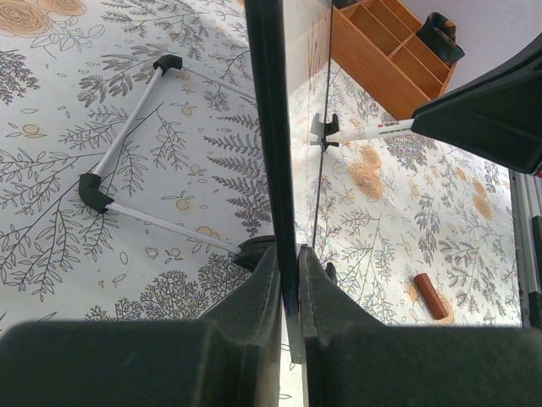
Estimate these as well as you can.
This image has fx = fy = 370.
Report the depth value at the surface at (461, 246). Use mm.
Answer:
~398 millimeters
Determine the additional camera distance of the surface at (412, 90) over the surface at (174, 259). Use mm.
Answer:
~228 millimeters
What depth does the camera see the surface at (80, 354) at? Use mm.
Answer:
~33 millimeters
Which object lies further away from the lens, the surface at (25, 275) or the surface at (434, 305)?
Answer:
The surface at (434, 305)
